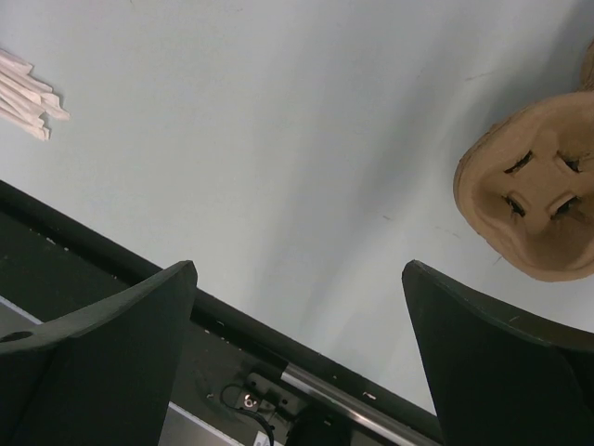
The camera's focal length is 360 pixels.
Measured from the camera, pixel (260, 177) is 36.5 centimetres away.
Measured from the camera, pixel (428, 137) is 31.5 centimetres away.
Measured from the camera, pixel (439, 202) is 32.4 centimetres away.
